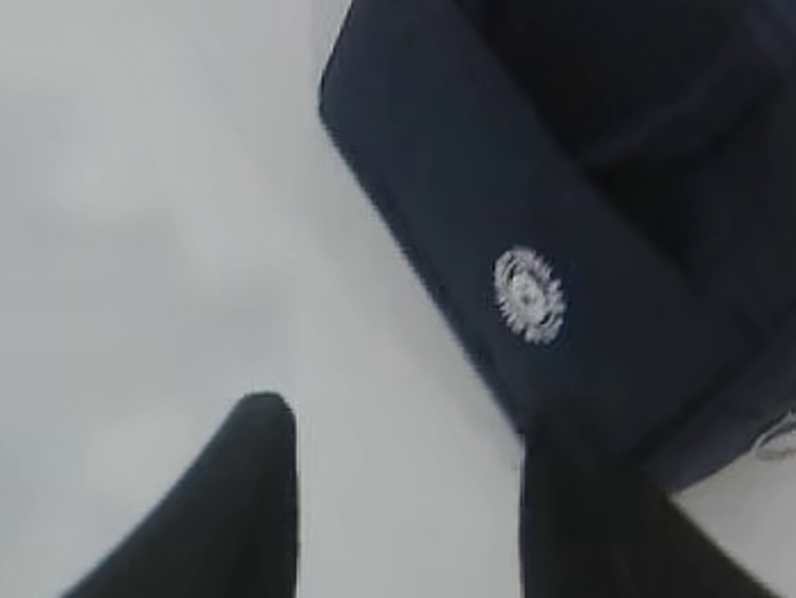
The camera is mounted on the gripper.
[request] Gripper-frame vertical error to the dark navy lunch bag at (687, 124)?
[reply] The gripper's vertical error to the dark navy lunch bag at (687, 124), expressed in its own frame, is 2 centimeters down.
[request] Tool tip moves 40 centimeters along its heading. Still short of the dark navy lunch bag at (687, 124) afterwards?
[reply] No
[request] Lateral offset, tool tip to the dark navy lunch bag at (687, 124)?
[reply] Measured sideways from the fingers, the position of the dark navy lunch bag at (687, 124) is 8 centimeters right.
